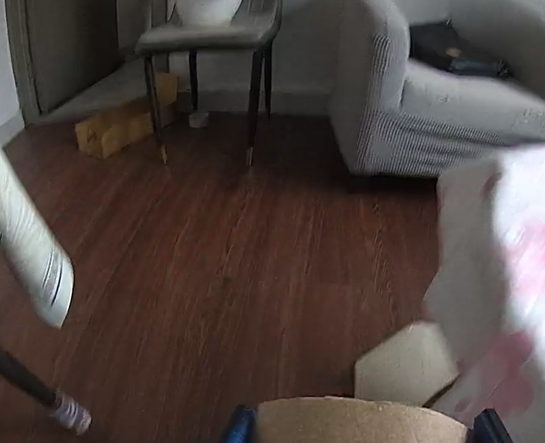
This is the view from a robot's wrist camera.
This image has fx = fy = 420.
Of pixel (351, 65) and pixel (53, 287), the one farther from the camera is pixel (351, 65).
Of pixel (267, 210) and pixel (27, 213), the one farther from the camera is pixel (267, 210).
Of pixel (435, 312) and pixel (74, 247), the one farther from the camera is pixel (74, 247).
The depth of pixel (464, 126) is nine hundred sixty-six millimetres.
A string stretched from pixel (464, 126) to pixel (53, 287) would measure nine hundred fifty-seven millimetres.
Pixel (74, 247) and pixel (351, 65) are eight hundred sixty-six millimetres apart.
